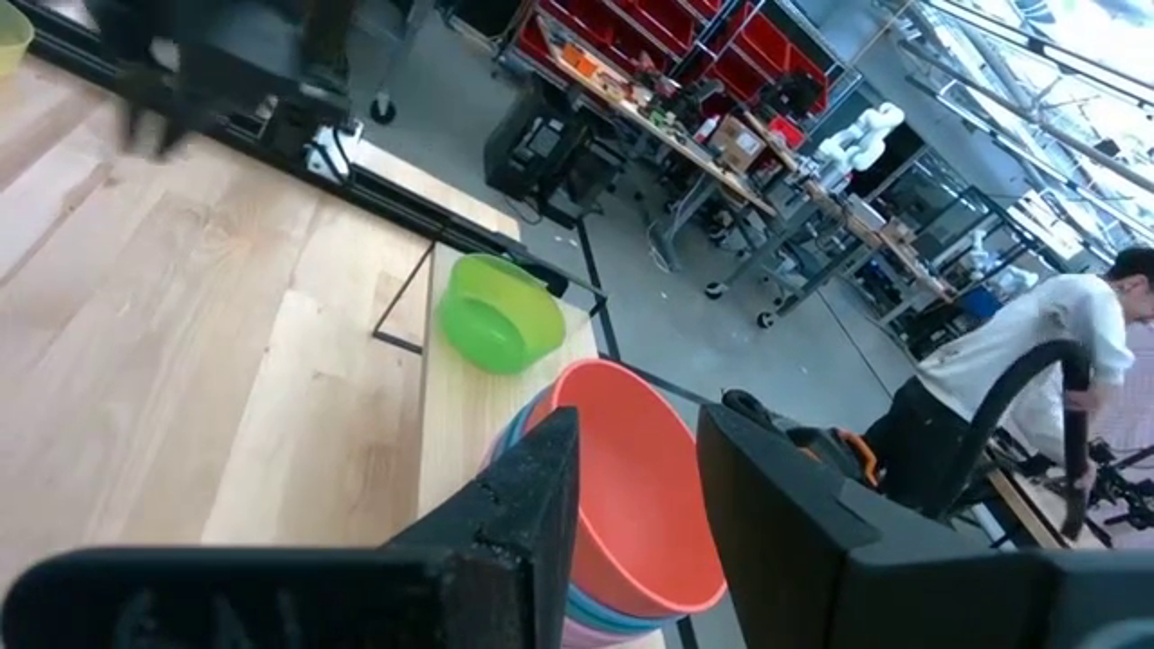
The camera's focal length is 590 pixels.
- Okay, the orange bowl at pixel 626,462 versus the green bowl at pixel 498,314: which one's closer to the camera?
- The orange bowl.
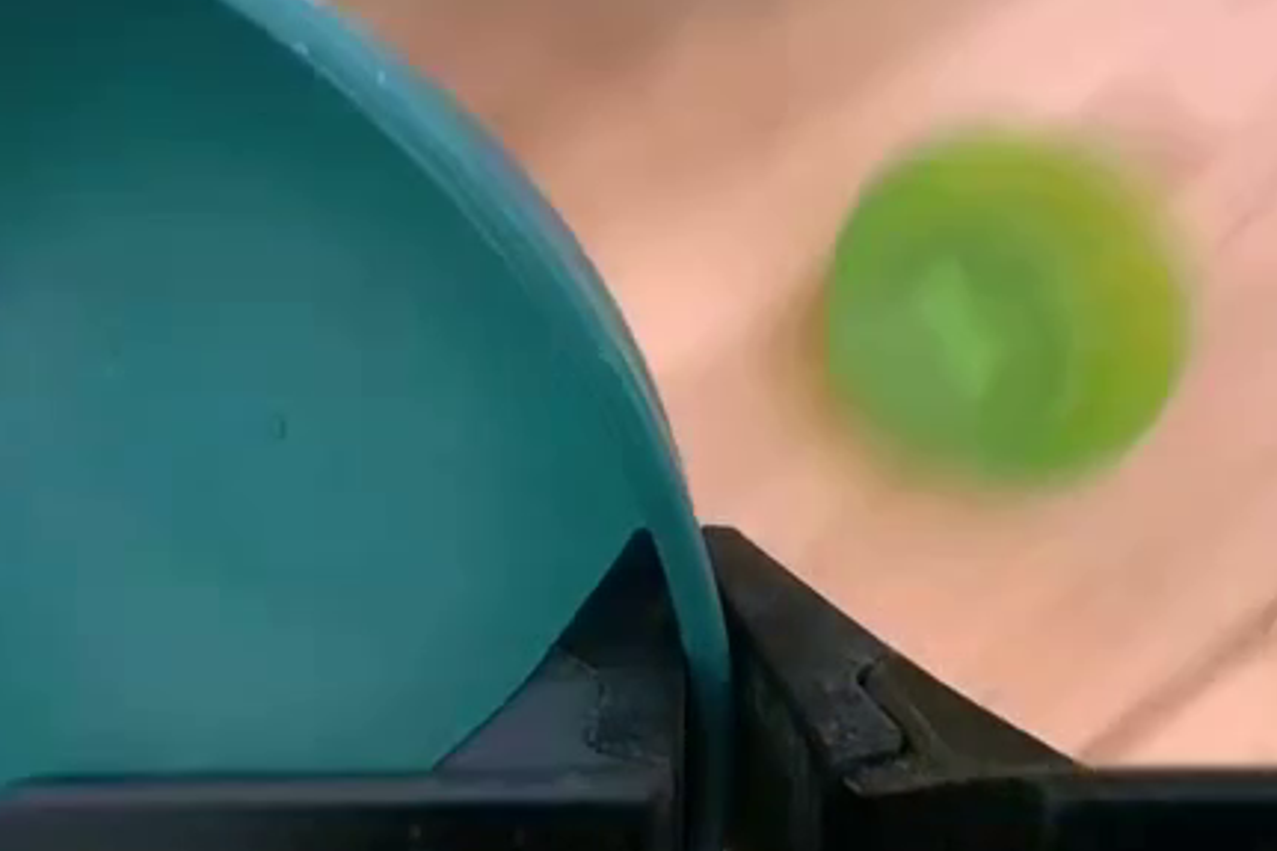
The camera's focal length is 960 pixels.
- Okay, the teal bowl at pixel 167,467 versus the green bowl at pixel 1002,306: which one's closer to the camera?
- The teal bowl.
